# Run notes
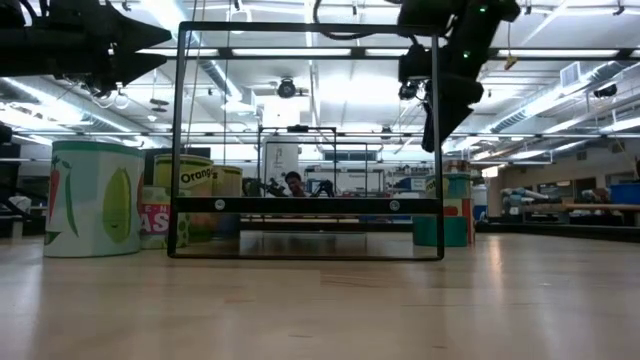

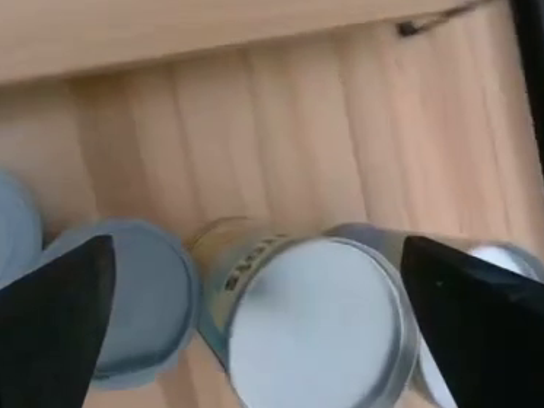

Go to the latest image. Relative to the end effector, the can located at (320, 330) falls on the right.
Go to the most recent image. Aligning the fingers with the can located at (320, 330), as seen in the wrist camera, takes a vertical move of 5.5 centimetres down.
